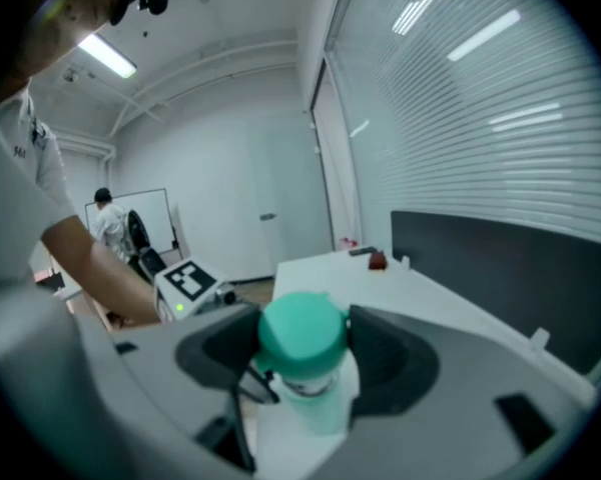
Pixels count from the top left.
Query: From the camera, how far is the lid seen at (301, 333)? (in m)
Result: Approx. 0.08 m.
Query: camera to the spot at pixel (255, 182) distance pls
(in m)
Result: Approx. 1.86 m.
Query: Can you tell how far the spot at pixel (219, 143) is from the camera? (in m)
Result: Approx. 1.93 m.
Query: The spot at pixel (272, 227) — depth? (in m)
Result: Approx. 1.99 m.
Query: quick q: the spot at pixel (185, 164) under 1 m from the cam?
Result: No.
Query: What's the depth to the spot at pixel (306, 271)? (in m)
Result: Approx. 0.78 m.
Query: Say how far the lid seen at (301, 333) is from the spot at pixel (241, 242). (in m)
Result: Approx. 2.39 m.
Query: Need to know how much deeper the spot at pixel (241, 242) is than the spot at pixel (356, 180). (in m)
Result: Approx. 1.31 m.
